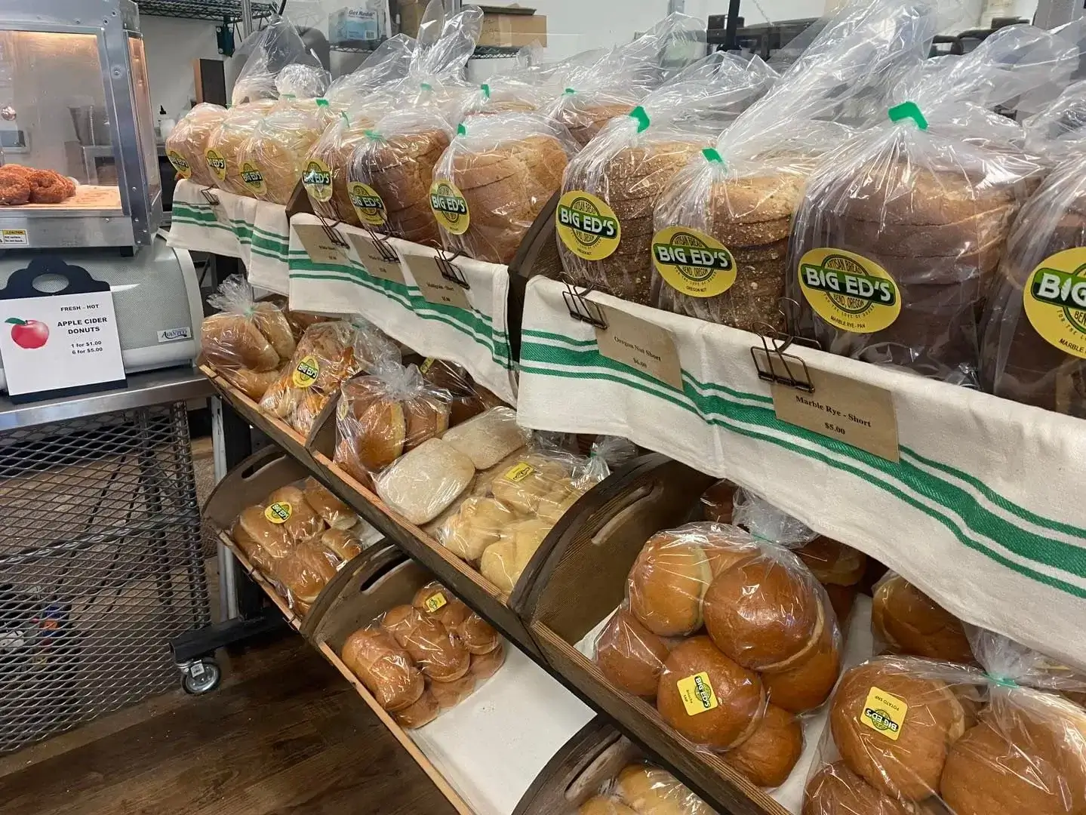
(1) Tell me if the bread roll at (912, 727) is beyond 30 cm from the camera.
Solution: yes
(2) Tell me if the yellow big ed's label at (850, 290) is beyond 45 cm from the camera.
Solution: yes
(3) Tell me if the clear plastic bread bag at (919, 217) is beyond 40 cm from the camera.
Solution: yes
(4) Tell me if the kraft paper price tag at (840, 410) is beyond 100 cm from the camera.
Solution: no
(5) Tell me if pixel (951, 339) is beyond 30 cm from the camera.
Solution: yes
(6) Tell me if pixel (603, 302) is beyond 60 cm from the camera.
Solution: yes
